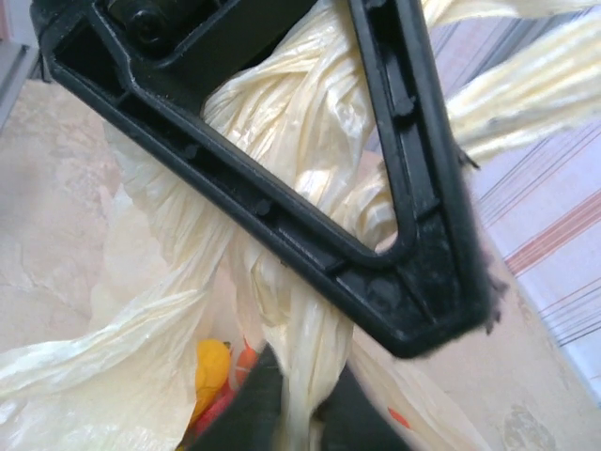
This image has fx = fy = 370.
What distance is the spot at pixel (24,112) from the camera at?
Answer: Around 42.4 cm.
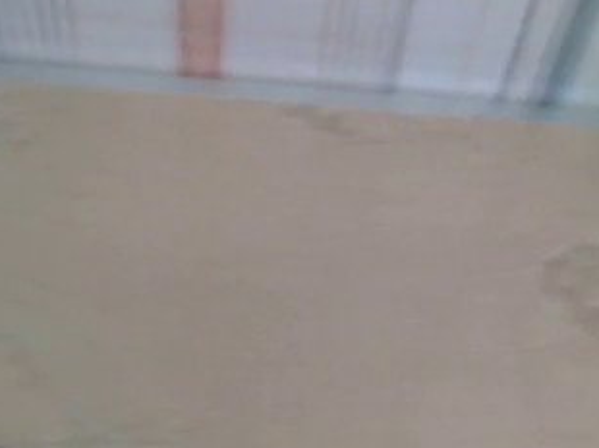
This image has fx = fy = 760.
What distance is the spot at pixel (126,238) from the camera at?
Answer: Around 43.0 cm.
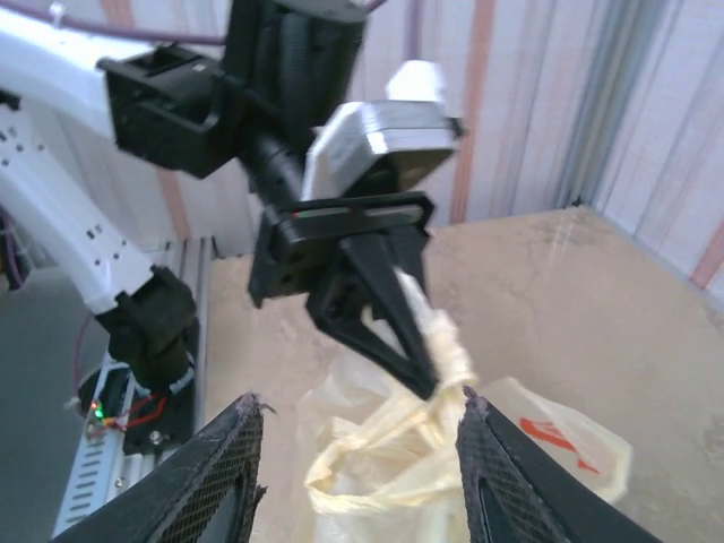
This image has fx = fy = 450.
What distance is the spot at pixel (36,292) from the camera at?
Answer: Around 68.3 cm.
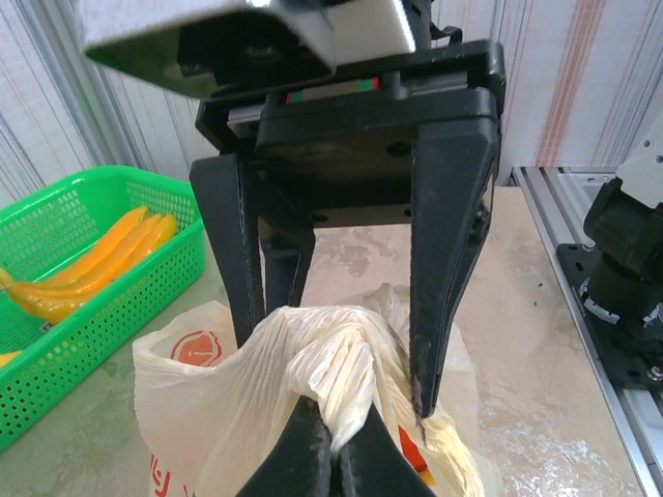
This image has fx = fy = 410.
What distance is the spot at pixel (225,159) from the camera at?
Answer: Around 13.3 cm.
